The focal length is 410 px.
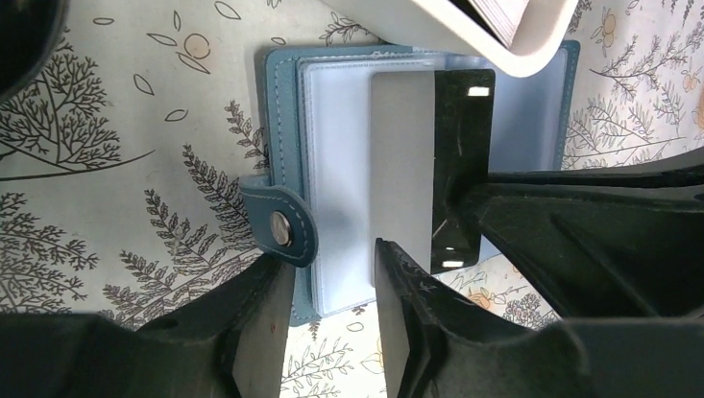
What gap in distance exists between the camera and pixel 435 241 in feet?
0.579

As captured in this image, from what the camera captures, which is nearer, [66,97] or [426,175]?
[66,97]

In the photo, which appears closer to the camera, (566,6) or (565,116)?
(566,6)

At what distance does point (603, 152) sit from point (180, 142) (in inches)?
9.37

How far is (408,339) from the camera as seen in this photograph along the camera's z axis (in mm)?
79

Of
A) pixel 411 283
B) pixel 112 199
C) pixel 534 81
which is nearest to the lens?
pixel 411 283

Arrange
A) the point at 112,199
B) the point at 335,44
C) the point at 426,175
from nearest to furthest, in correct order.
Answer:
the point at 112,199, the point at 335,44, the point at 426,175

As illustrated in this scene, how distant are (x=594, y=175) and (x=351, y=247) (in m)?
0.100

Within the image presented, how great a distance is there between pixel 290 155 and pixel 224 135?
2.2 centimetres

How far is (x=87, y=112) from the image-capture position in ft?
0.365

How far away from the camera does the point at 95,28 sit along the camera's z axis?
0.107m

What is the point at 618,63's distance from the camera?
0.232 metres

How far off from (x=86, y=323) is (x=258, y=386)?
0.186ft

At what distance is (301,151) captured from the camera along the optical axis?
139 millimetres

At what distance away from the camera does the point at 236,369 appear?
0.209 feet

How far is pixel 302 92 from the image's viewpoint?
0.436ft

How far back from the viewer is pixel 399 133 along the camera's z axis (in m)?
0.154

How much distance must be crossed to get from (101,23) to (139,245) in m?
0.065

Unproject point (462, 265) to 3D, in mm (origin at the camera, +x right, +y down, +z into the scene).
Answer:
(50, 30, 188)

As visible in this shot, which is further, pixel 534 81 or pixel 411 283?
pixel 534 81

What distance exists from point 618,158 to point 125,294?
0.909 ft

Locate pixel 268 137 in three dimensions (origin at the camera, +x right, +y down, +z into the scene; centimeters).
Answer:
(-2.8, -2.1, 13.7)

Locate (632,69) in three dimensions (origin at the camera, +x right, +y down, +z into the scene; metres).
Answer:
(0.163, -0.075, 0.241)
